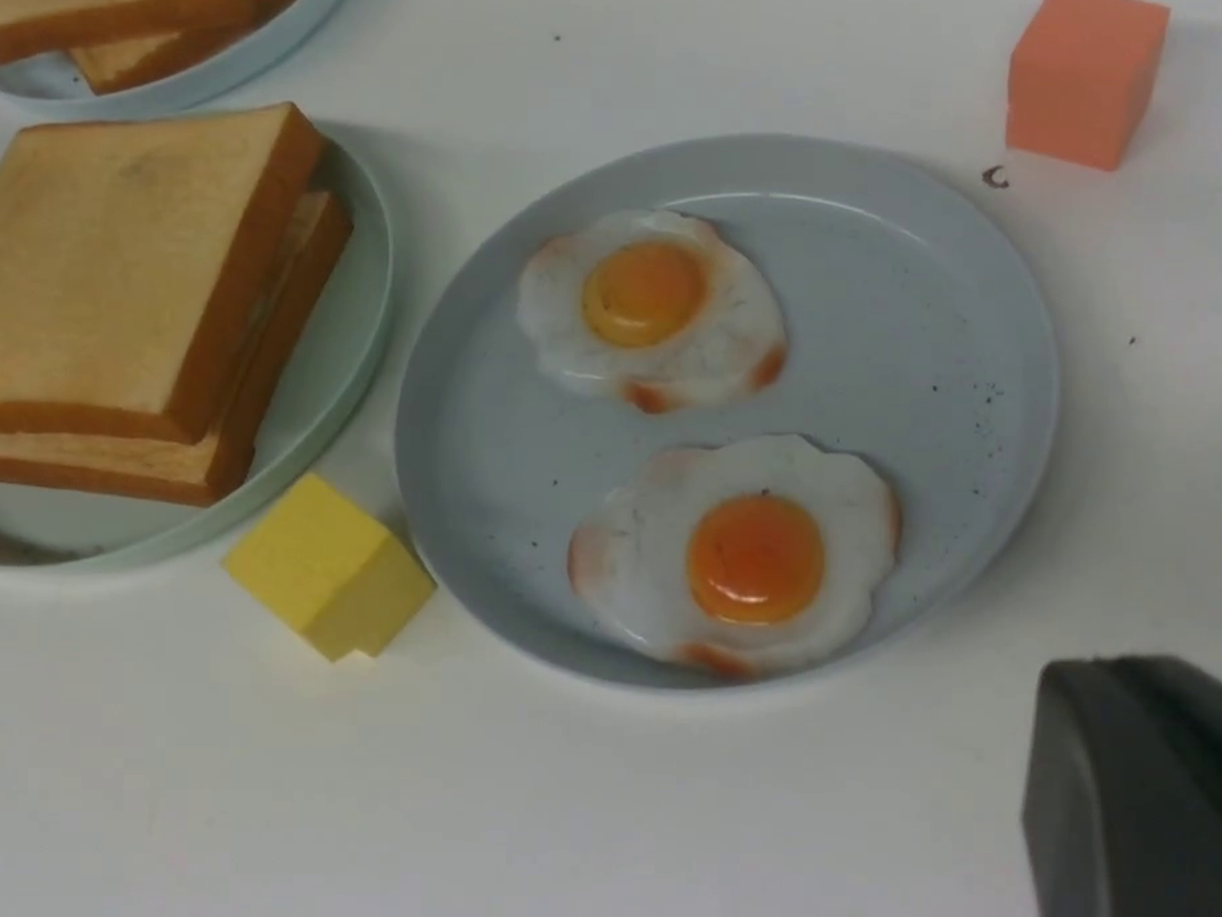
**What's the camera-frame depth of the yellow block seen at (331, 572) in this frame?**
I'd estimate 31.3 centimeters.

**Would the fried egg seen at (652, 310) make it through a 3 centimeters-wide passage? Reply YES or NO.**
NO

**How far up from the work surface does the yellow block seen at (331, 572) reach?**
Its top is 3.6 centimeters up.

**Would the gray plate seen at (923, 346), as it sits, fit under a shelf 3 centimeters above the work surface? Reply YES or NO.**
YES

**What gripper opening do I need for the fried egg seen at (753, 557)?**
I'd say 8.9 centimeters.

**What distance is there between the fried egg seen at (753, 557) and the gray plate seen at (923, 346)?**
It's about 8.6 centimeters.

